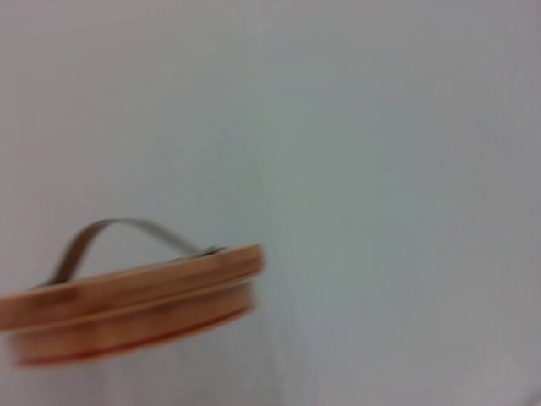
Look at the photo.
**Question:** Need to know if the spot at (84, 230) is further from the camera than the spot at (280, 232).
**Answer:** no

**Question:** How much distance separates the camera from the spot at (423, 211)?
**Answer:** 60.1 cm

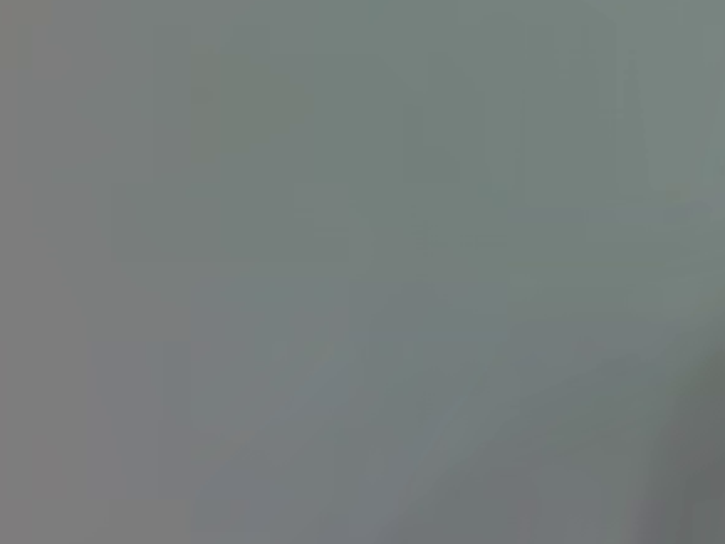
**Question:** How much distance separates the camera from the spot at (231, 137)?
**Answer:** 48.1 cm

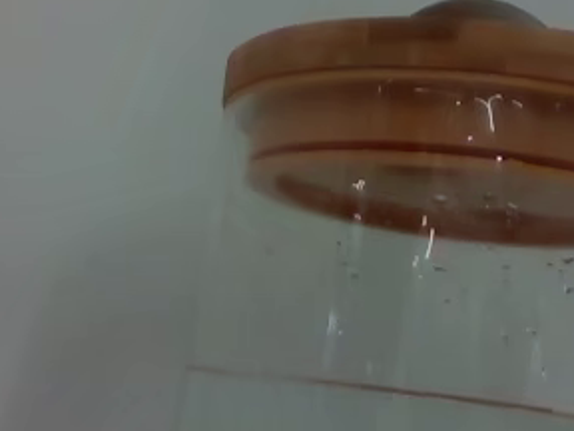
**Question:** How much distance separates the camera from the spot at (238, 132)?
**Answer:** 34.3 cm

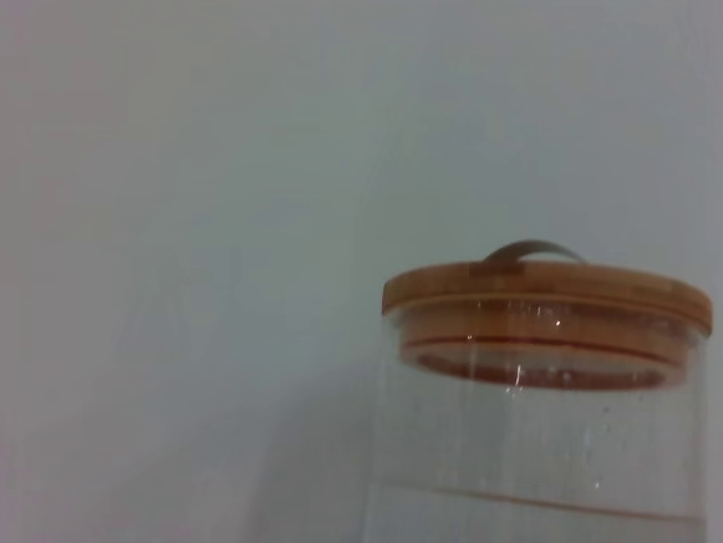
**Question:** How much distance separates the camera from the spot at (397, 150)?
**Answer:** 48.2 cm

